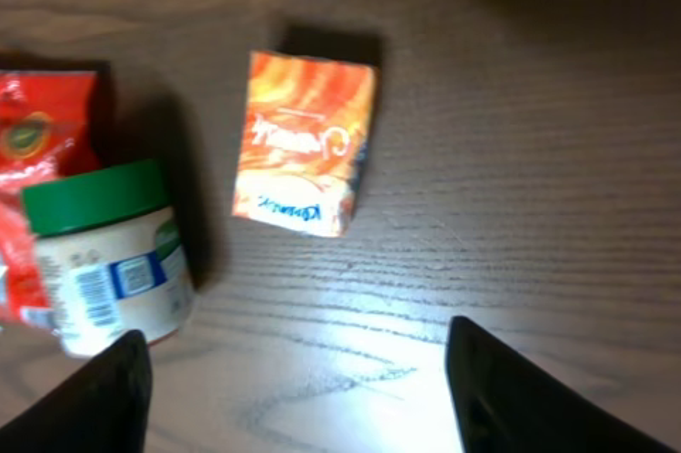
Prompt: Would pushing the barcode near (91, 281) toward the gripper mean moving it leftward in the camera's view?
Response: No

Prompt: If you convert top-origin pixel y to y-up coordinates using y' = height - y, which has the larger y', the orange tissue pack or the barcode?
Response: The orange tissue pack

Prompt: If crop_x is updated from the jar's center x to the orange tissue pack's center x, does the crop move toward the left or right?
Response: Right

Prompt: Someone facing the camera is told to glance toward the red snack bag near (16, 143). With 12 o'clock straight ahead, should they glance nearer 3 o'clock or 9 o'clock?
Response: 3 o'clock

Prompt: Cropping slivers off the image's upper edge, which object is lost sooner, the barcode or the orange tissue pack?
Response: The orange tissue pack

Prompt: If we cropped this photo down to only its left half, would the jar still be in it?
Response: Yes

